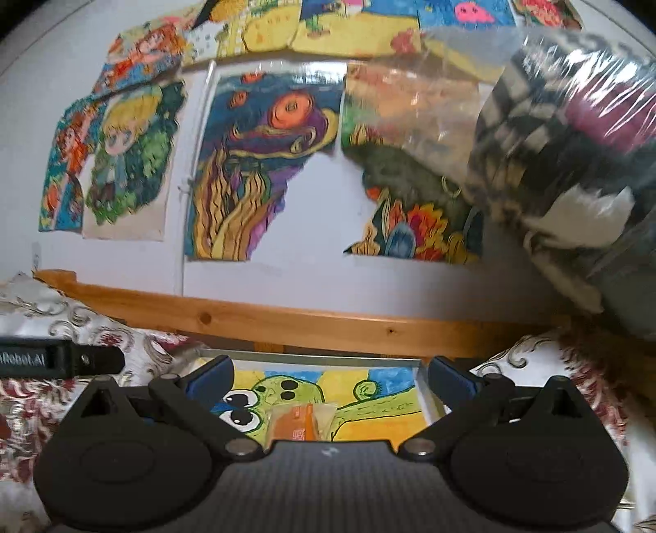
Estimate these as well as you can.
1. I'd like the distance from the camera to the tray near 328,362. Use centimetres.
44.0
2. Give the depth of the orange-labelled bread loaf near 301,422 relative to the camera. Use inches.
10.7
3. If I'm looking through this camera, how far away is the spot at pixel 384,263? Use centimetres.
49.6
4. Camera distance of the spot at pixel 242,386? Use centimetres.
41.1
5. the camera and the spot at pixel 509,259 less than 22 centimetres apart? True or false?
false
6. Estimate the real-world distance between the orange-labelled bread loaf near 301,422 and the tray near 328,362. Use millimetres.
172
